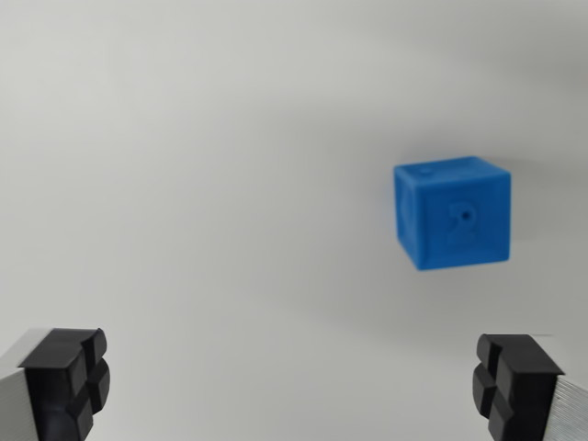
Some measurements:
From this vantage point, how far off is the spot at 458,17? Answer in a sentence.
Relative to the camera, the spot at 458,17 sits at a depth of 287 millimetres.

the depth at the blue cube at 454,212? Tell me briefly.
The blue cube at 454,212 sits 270 millimetres from the camera.

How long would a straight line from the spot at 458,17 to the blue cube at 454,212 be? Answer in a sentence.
The direct distance between the spot at 458,17 and the blue cube at 454,212 works out to 121 millimetres.

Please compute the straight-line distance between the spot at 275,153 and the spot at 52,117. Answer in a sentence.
From the spot at 275,153 to the spot at 52,117 it is 143 millimetres.

